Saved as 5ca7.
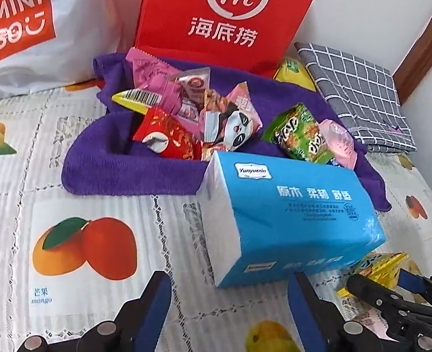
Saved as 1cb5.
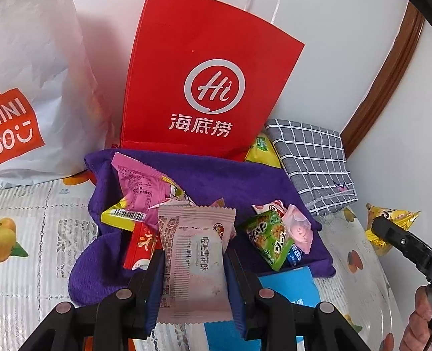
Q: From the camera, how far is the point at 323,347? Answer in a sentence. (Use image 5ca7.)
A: The camera sees the point at 323,347 at a depth of 62 millimetres.
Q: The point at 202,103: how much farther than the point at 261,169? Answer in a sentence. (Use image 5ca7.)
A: Subtracting the depth of the point at 261,169 from that of the point at 202,103 gives 70 millimetres.
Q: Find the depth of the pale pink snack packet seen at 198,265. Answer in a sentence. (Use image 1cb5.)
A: From the lens, the pale pink snack packet seen at 198,265 is about 112 millimetres away.
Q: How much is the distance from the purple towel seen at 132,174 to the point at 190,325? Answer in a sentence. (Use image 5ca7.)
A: distance from the purple towel seen at 132,174 to the point at 190,325 is roughly 120 millimetres
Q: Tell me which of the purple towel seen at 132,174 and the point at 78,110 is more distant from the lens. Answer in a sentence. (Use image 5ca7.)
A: Between the purple towel seen at 132,174 and the point at 78,110, the object deeper in the scene is the point at 78,110.
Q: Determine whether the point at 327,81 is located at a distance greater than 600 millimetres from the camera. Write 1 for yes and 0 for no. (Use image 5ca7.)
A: 0
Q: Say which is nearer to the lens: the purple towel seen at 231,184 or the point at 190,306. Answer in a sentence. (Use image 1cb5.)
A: Measured from the camera, the closer of the purple towel seen at 231,184 and the point at 190,306 is the point at 190,306.
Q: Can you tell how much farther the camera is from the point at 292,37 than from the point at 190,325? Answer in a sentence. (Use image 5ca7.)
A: The camera's distance to the point at 292,37 is greater than its distance to the point at 190,325 by 197 millimetres.
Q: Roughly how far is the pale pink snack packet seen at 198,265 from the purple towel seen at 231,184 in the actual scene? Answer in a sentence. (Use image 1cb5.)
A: A straight line from the pale pink snack packet seen at 198,265 to the purple towel seen at 231,184 would be 252 millimetres long.
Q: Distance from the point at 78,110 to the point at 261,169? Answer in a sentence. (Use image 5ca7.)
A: As the crow flies, the point at 261,169 to the point at 78,110 is 215 millimetres.
